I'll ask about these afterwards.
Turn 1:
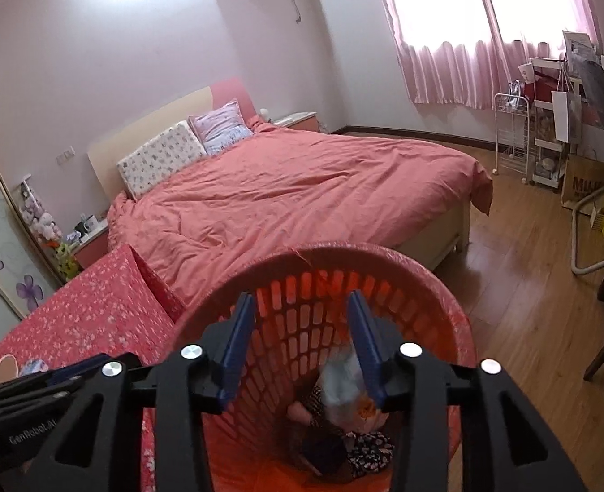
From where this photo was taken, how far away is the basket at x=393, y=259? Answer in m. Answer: around 0.237m
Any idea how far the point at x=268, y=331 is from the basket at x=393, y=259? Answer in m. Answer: around 0.184m
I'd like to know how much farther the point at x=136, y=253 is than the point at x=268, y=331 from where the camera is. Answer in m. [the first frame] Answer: around 0.136m
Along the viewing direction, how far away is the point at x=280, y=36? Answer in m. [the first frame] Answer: around 2.147m
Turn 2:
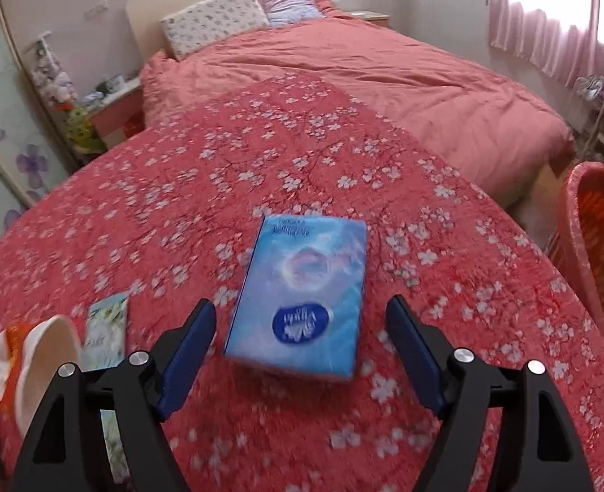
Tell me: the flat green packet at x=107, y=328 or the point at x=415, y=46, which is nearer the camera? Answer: the flat green packet at x=107, y=328
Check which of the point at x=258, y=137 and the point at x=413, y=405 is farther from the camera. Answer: the point at x=258, y=137
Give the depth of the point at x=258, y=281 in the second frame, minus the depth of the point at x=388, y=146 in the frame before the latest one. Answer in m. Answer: -0.960m
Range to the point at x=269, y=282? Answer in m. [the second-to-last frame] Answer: around 0.309m
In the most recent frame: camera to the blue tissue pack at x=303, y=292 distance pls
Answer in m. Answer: around 0.109m
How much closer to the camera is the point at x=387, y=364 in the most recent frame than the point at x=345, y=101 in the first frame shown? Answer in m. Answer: 2.603m
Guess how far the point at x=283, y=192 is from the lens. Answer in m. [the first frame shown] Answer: around 1.042m
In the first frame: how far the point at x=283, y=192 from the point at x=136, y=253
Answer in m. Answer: around 0.662m
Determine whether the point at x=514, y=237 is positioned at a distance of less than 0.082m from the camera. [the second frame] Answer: no
